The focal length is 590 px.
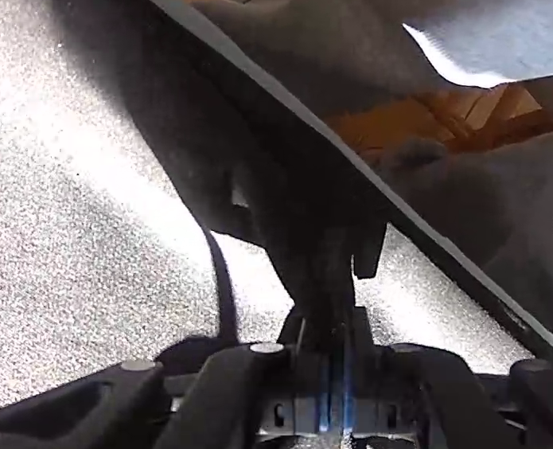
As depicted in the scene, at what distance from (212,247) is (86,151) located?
0.04 m

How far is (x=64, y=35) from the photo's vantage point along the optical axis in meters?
0.15

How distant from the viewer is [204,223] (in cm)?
16.6

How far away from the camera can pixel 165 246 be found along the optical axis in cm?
16.2

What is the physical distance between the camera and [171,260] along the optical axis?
0.534 ft

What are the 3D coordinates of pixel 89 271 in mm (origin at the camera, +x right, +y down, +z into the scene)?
(-51, 13, 156)

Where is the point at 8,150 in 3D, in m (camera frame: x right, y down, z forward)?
(-0.071, -0.018, 0.144)

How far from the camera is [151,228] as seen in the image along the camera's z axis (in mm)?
160

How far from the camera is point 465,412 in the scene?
0.08 metres

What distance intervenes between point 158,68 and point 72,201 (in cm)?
4.3

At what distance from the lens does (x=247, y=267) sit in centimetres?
17.2

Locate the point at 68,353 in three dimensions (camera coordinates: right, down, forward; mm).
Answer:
(-58, 36, 154)

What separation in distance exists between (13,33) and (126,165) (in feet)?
0.16

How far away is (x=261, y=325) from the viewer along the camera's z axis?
17.2 centimetres

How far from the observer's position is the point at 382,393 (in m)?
0.10
